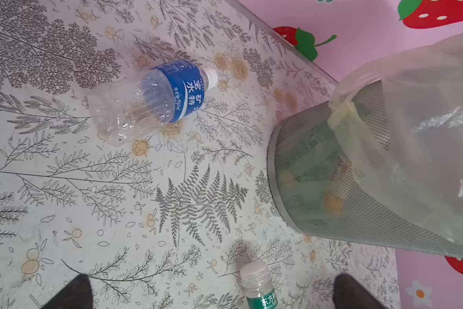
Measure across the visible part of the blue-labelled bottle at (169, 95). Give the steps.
True span ≈ 15.8 cm
Edges: (95, 120), (217, 79)
Span in the image = √((217 - 95)² + (120 - 79)²) = 129 px
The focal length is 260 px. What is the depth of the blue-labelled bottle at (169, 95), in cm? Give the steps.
Depth = focal length · true span / span in the image = 260 · 15.8 / 129 = 31.8 cm
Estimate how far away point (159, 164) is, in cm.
32.9
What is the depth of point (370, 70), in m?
0.321
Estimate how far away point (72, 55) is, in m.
0.288
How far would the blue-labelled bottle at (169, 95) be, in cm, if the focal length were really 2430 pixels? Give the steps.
Depth = focal length · true span / span in the image = 2430 · 15.8 / 129 = 297.6 cm
